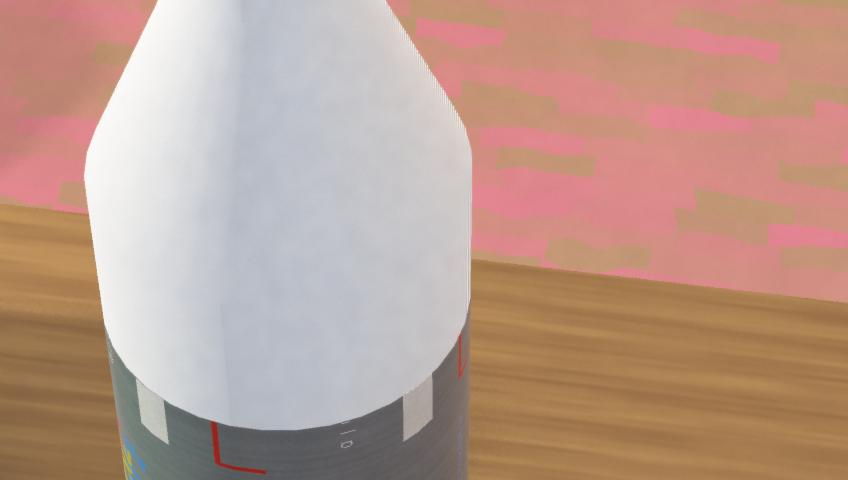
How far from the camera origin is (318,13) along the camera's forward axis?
46.1 cm

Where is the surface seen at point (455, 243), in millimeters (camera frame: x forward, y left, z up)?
(500, -6, -1)

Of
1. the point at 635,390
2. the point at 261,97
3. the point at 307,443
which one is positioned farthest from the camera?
the point at 635,390

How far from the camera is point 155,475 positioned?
53.5 centimetres

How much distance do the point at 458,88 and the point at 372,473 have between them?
1.481 meters

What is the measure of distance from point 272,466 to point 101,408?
0.199 m

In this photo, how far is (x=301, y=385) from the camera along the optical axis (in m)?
0.497

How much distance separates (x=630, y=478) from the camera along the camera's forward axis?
27.07 inches

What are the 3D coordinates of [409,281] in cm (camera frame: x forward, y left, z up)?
(49.0, 0.3, -0.8)

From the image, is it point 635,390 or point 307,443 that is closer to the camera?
point 307,443

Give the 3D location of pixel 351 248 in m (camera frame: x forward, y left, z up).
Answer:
(0.479, 0.013, -0.002)

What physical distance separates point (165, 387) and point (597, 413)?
0.219 m

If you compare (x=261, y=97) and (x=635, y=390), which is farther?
(x=635, y=390)

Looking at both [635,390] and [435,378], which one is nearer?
[435,378]

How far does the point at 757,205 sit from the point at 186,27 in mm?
1471

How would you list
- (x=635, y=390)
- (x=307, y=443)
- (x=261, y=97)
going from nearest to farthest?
(x=261, y=97), (x=307, y=443), (x=635, y=390)

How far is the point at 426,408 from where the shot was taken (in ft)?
1.712

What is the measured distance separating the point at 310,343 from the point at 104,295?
4.9cm

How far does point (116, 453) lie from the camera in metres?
0.694

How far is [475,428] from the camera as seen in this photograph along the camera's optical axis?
0.700 meters

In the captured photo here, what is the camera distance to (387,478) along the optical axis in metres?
0.527

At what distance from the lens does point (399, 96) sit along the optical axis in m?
0.479

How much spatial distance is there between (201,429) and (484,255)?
1365 mm
